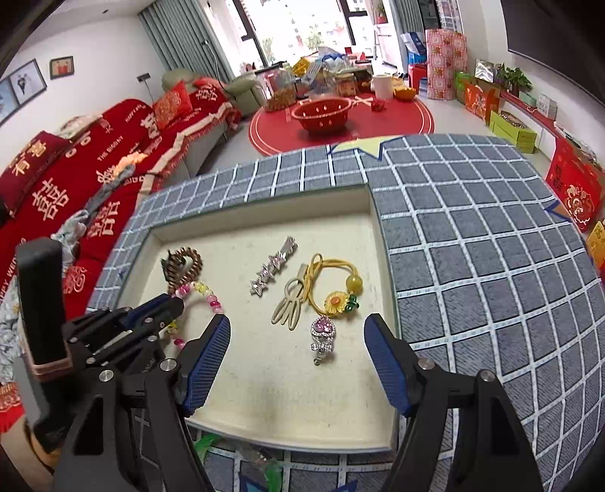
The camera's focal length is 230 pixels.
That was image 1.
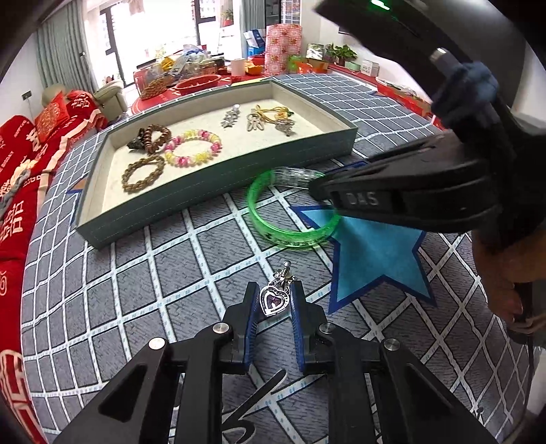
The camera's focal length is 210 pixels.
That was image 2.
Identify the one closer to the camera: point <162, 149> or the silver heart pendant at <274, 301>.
The silver heart pendant at <274, 301>.
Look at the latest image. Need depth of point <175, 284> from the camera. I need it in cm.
13.2 cm.
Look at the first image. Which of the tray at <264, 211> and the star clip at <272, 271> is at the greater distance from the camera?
The tray.
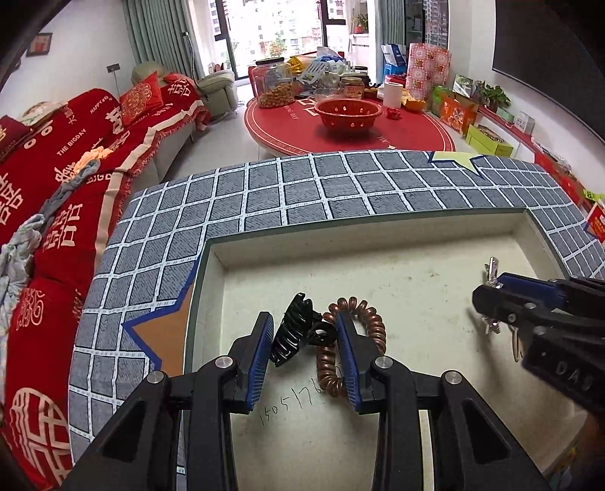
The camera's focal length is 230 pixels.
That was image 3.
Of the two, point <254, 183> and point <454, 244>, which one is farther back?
Point <254, 183>.
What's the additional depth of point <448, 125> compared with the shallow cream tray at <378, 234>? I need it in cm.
144.6 cm.
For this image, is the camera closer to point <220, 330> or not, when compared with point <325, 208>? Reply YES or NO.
YES.
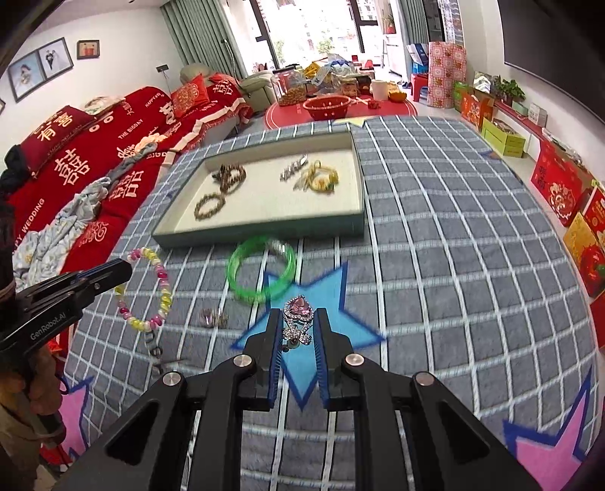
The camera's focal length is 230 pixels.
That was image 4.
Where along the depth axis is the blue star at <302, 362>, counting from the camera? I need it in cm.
17.8 cm.
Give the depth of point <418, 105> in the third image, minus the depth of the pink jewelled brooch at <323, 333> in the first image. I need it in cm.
49.8 cm.
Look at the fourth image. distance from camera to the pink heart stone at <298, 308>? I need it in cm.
12.6 cm.
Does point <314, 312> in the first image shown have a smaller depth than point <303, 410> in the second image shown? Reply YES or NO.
NO.
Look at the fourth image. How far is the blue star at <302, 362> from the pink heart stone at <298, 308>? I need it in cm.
7.8 cm.
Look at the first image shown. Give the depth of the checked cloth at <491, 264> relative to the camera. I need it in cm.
15.3 cm.
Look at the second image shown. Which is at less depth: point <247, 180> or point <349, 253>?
Point <349, 253>.
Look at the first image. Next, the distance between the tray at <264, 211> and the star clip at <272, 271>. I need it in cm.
7.0 cm.
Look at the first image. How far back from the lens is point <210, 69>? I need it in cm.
214.3 cm.
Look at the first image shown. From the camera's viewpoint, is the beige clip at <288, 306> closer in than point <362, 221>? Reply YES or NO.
YES.
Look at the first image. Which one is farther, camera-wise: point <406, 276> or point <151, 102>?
Point <151, 102>.
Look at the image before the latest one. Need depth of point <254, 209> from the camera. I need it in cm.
21.9 cm.
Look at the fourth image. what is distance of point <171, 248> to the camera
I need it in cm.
30.7 cm.
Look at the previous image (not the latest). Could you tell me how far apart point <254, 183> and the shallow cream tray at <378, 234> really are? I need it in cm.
15.6 cm.
